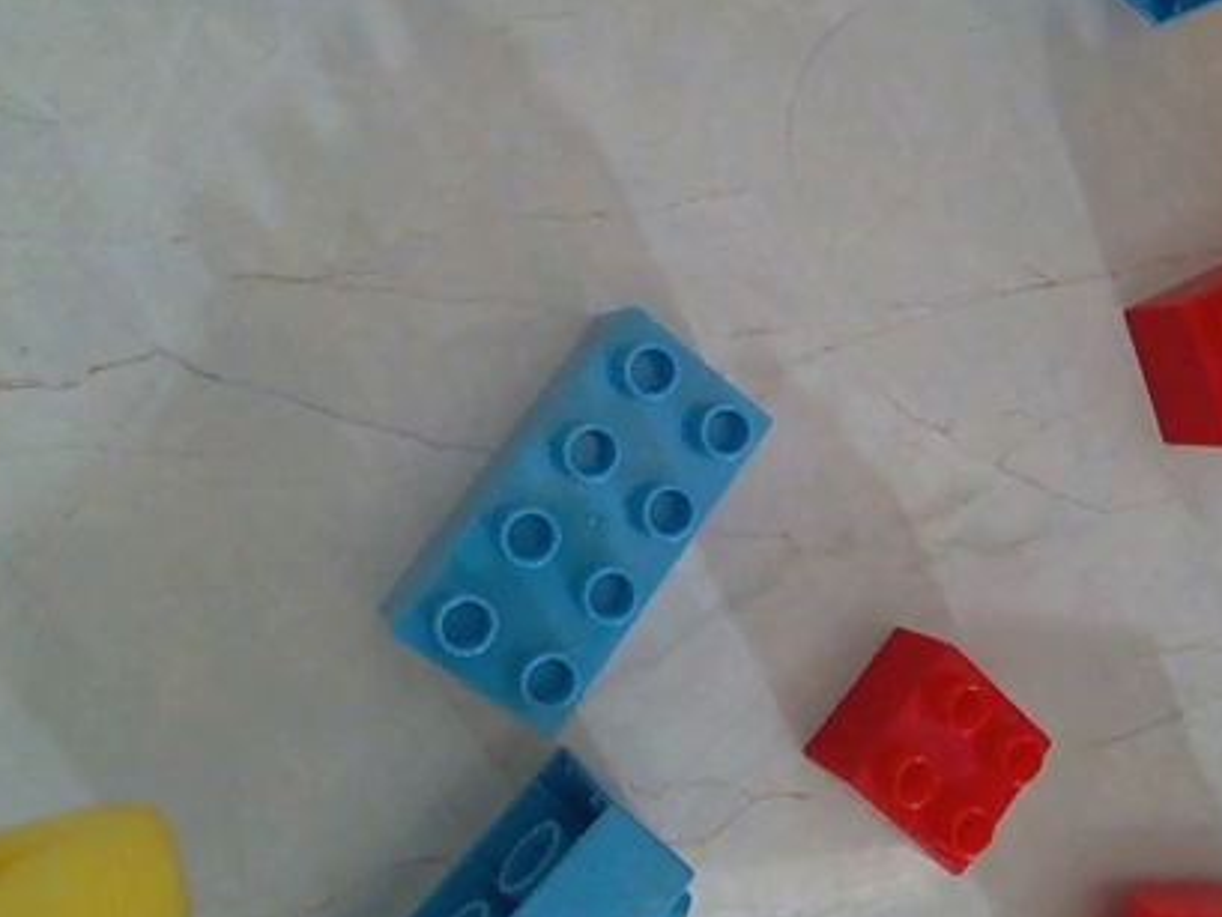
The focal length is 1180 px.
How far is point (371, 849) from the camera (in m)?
0.192
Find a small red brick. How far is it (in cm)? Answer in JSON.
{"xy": [930, 748], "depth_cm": 21.1}
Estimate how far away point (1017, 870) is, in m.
0.244
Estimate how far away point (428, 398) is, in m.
0.194
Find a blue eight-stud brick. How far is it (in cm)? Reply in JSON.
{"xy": [575, 515], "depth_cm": 18.6}
